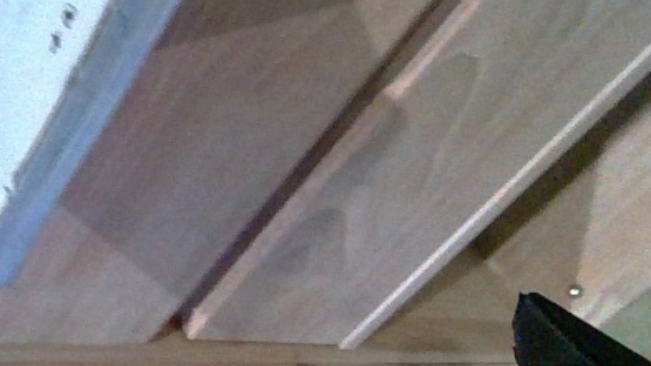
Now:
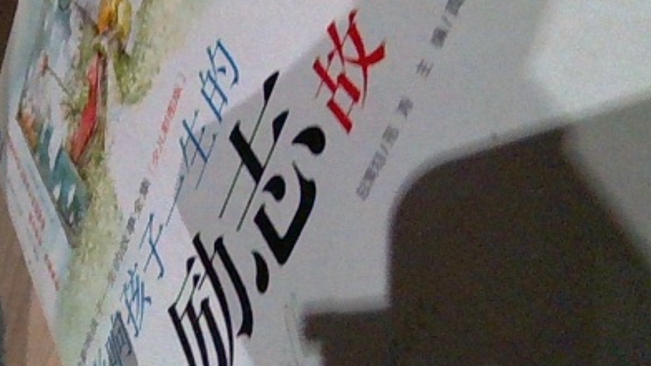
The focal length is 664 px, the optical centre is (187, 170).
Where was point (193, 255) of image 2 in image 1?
out of view
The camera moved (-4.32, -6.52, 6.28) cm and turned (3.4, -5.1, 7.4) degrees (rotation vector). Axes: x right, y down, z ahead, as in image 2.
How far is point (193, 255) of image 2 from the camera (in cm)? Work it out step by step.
Same point in image 1: out of view, so can't triangulate
Depth: about 11.9 cm
